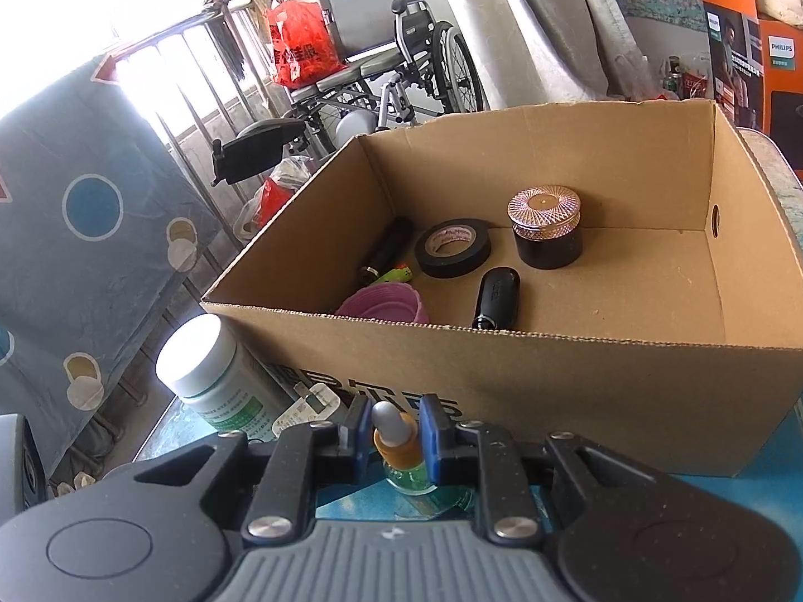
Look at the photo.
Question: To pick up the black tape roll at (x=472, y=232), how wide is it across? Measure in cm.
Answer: 6.6

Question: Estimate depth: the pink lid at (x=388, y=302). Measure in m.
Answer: 0.335

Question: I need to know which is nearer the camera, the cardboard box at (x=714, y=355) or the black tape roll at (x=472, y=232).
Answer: cardboard box

